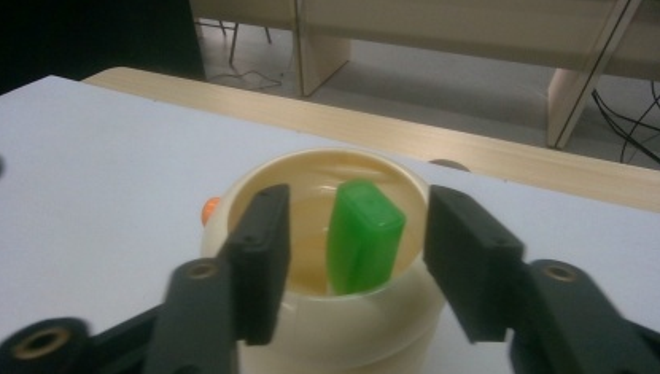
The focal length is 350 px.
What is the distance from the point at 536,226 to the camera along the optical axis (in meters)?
0.259

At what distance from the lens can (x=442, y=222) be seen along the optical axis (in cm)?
8.7

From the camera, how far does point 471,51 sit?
1.306 meters

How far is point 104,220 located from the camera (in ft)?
0.874

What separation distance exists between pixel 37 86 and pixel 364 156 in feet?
1.624

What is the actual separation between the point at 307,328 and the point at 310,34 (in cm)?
167.2

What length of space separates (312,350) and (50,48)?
103.6cm

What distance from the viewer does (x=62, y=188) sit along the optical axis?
0.296 metres

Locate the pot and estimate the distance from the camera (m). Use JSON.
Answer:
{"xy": [341, 338], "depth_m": 0.109}

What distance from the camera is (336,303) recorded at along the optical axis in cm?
10.8

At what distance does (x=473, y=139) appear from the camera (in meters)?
0.379

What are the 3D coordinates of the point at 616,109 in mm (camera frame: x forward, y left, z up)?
(1612, -1333, 363)

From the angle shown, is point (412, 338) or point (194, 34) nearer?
point (412, 338)

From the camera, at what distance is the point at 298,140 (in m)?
0.343

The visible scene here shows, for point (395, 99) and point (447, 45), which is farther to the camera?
point (395, 99)

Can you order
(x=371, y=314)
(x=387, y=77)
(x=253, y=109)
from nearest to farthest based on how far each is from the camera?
(x=371, y=314), (x=253, y=109), (x=387, y=77)

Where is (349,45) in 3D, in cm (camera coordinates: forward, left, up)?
(206.5, -11.3, 84.7)

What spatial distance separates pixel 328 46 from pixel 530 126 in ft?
3.459
